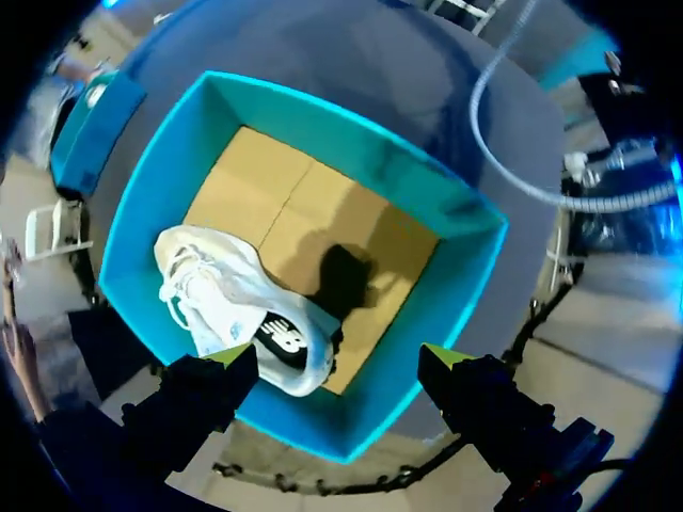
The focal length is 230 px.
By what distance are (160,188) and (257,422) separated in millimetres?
299

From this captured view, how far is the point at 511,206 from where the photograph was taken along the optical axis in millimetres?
305

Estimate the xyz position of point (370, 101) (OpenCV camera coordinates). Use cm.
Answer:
(5.1, -26.1, 30.1)

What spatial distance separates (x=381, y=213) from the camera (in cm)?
30.2

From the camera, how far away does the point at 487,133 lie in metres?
0.303

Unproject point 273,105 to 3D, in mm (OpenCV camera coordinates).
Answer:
(-71, -169, 194)

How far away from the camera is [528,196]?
306 millimetres

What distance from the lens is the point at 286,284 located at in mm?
301

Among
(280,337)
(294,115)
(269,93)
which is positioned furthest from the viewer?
(280,337)

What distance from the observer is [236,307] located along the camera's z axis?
20.4 centimetres

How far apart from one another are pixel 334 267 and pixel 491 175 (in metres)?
0.310

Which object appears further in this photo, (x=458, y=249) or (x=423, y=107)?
(x=423, y=107)

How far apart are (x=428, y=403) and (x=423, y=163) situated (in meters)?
0.371

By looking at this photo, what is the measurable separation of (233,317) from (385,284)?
197mm

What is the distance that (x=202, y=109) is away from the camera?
0.197 metres

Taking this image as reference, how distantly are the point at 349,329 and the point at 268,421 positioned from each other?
0.544 ft

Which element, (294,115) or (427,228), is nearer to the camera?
(294,115)

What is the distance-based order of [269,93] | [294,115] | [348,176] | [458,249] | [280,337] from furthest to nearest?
1. [348,176]
2. [280,337]
3. [458,249]
4. [294,115]
5. [269,93]

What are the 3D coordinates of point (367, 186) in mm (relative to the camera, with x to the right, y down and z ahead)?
(38, -101, 293)

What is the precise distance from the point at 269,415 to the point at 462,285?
235 millimetres

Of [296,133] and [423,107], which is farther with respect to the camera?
[423,107]

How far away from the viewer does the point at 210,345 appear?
0.635ft

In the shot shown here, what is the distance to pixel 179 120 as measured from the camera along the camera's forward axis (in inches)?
6.95
